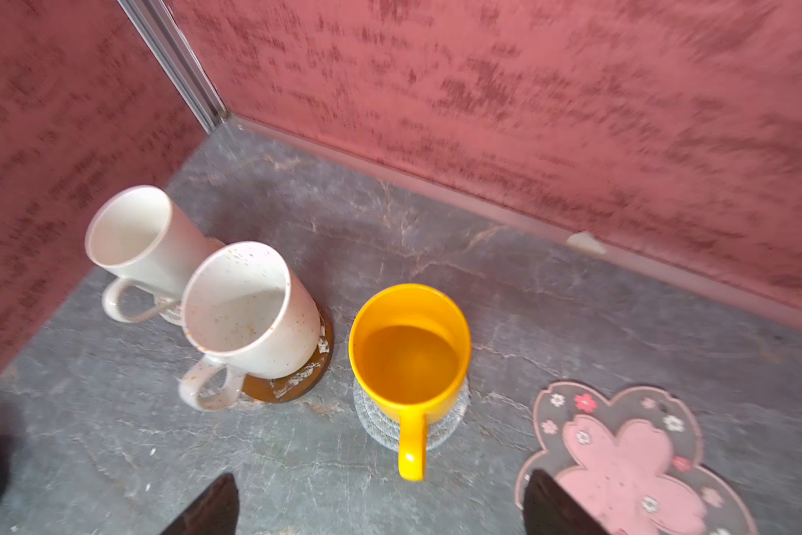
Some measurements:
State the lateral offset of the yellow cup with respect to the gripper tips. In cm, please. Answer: Right 3.7 centimetres.
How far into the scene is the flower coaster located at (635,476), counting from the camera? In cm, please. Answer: 26.4 centimetres.
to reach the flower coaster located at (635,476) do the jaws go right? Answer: Yes.
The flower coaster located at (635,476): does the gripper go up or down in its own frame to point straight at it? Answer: Down.
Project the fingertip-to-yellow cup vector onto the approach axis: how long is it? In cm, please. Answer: 18.0 centimetres.
